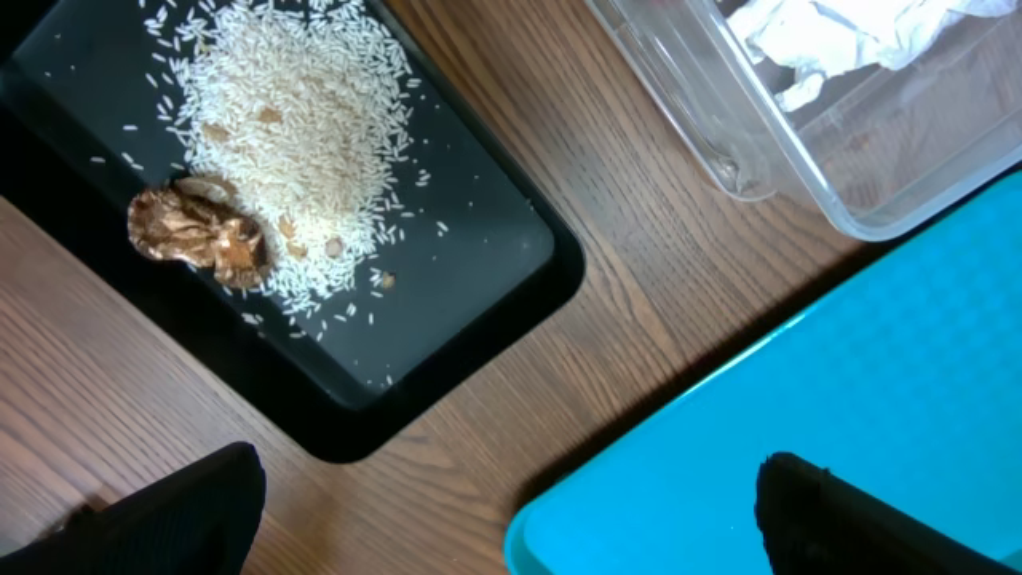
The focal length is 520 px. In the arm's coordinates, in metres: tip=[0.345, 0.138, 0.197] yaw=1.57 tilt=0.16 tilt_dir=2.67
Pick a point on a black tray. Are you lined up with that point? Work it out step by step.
Black tray: pixel (487, 278)
Going straight down, the gripper lands at: (486, 237)
Error right in the picture ≈ 0.000 m
Error up in the picture ≈ -0.024 m
Picture right, in the arm's axes = (cos(yaw), sin(yaw)) = (cos(1.57), sin(1.57)) = (0.001, 1.000)
Picture up, in the arm's axes = (-sin(yaw), cos(yaw)) = (-1.000, 0.001)
Move = error right × picture right + error up × picture up = 0.000 × (0.001, 1.000) + (-0.024) × (-1.000, 0.001) = (0.024, 0.000) m
New position = tip + move = (0.345, 0.138) + (0.024, 0.000) = (0.369, 0.138) m
Length of the move = √(0.024² + 0.000²) = 0.024 m
Lined up (within 0.02 m)? 0.024 ≥ 0.02, so no
